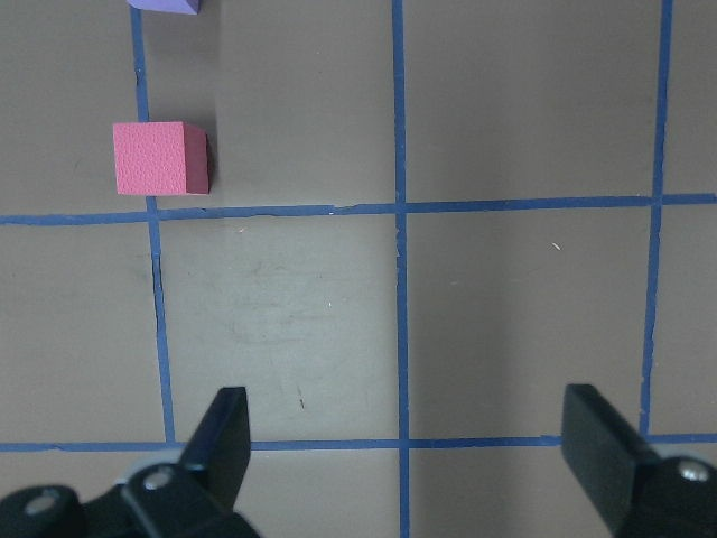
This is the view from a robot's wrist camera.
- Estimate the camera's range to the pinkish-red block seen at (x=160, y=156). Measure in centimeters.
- 44.1 centimeters
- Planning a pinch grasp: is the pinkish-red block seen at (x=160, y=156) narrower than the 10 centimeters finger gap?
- yes
